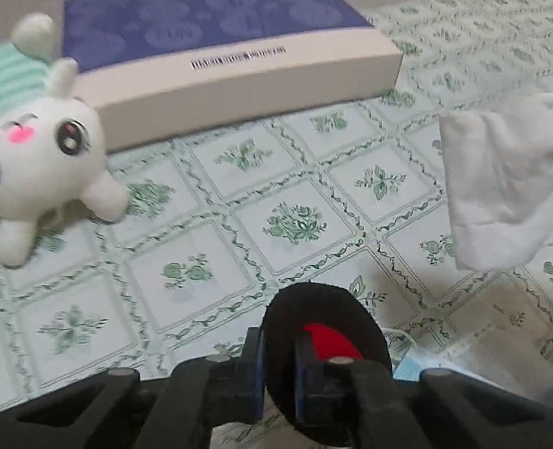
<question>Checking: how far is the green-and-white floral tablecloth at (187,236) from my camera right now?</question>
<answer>Somewhere near 369 millimetres.</answer>
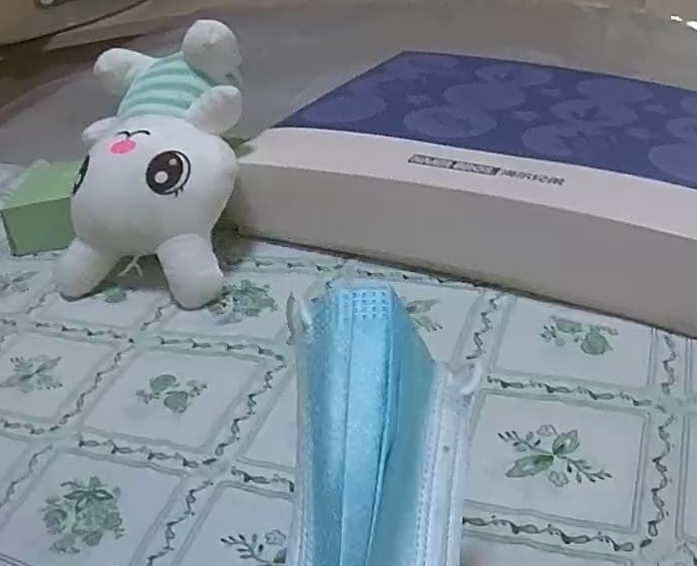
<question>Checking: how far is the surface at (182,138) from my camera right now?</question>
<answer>Somewhere near 466 millimetres.</answer>
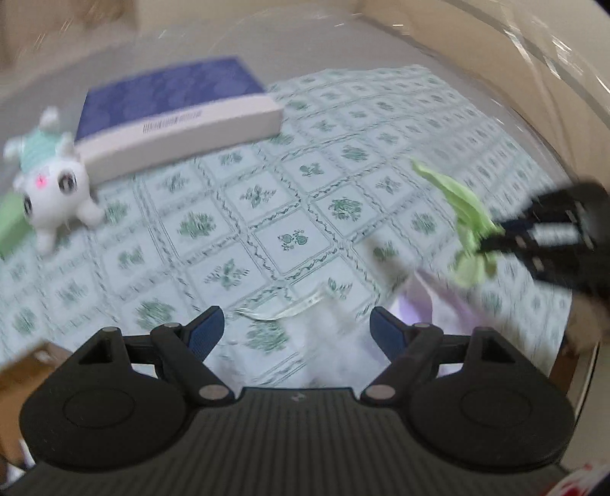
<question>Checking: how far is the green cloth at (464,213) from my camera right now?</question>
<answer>Somewhere near 212 millimetres.</answer>
